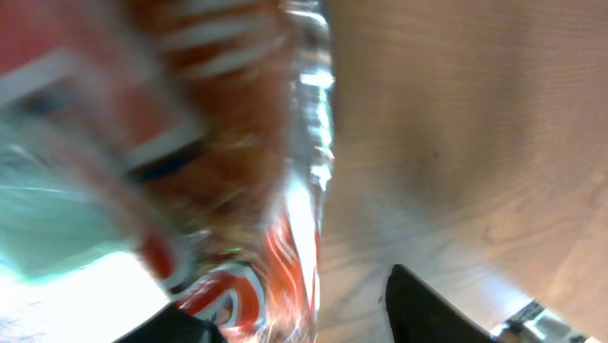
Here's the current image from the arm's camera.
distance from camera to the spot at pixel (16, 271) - 87mm.
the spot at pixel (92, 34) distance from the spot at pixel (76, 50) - 5mm.
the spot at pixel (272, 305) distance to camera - 134mm.
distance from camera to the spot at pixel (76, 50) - 73mm.
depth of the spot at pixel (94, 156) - 84mm.
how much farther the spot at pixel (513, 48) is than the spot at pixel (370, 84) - 45mm.
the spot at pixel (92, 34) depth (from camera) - 73mm.
